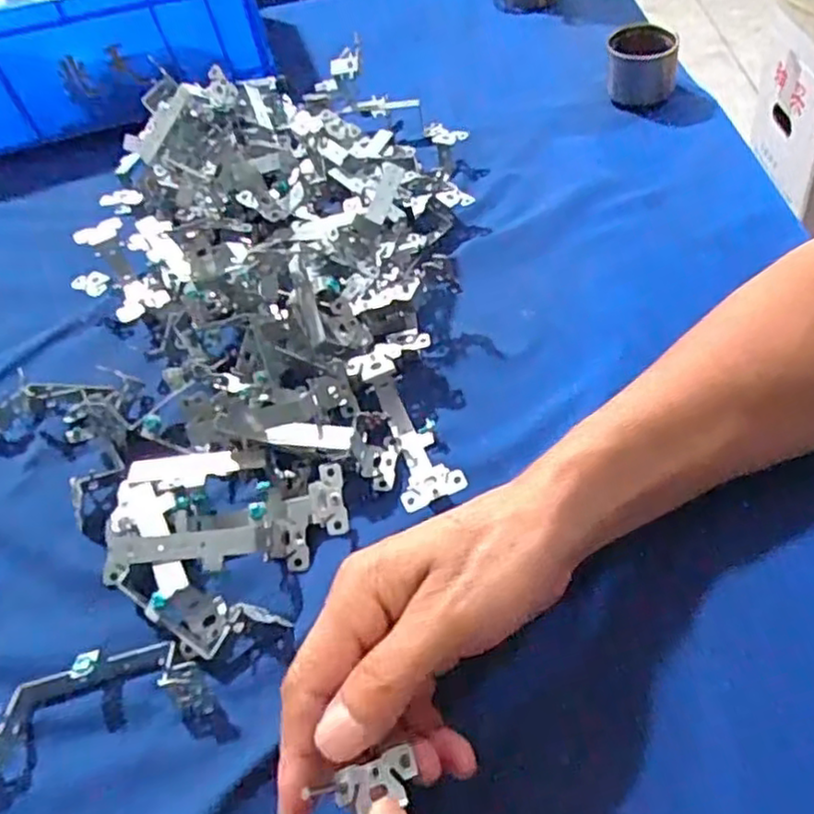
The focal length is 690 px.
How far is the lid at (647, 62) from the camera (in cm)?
63.6
